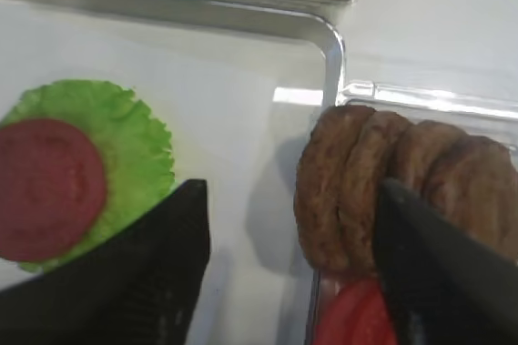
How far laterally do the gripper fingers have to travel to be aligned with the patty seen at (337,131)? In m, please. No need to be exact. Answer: Right: 0.02 m
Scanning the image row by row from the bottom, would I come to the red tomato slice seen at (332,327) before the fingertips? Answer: Yes
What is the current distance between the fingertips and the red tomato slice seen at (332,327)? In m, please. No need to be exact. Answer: 0.13 m
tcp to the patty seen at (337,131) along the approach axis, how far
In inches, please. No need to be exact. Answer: 4 in
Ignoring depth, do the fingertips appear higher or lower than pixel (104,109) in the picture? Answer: Lower
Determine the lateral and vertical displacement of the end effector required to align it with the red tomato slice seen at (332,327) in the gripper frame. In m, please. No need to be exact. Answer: Right: 0.02 m; down: 0.11 m
